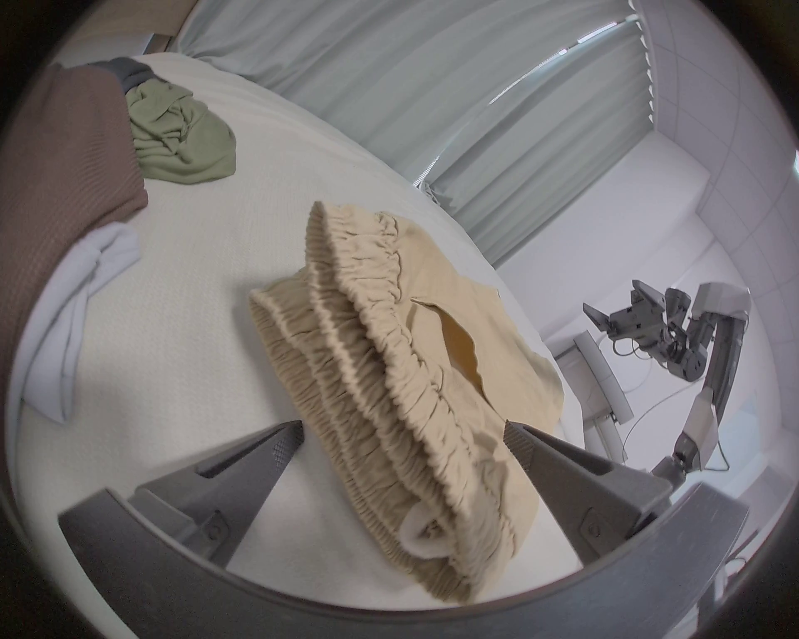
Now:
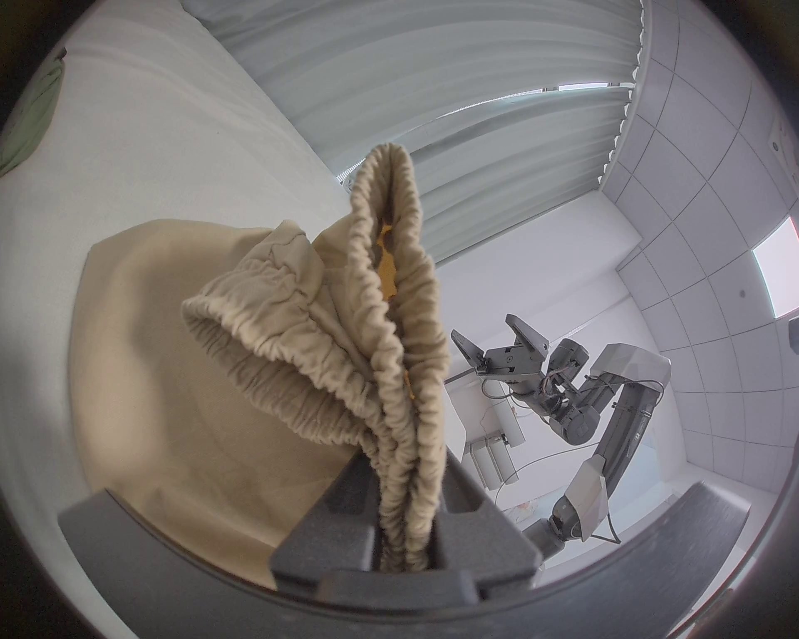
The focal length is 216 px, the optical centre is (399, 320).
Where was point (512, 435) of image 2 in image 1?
[620, 411]
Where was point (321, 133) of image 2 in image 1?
[390, 149]
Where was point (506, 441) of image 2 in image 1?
[614, 419]
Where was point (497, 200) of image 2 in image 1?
[564, 166]
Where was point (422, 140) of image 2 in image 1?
[480, 131]
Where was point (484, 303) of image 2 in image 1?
[576, 275]
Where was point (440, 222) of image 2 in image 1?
[514, 203]
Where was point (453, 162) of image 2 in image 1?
[514, 142]
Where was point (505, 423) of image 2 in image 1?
[613, 399]
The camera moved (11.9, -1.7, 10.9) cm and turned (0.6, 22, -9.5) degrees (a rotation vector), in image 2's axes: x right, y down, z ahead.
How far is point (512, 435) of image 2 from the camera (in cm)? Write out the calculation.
Match in image 1: (620, 411)
Lens distortion: too large to triangulate
Depth by eye: about 199.6 cm
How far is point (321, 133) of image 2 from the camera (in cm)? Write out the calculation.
Match in image 1: (390, 149)
Lens distortion: too large to triangulate
Depth by eye: about 80.5 cm
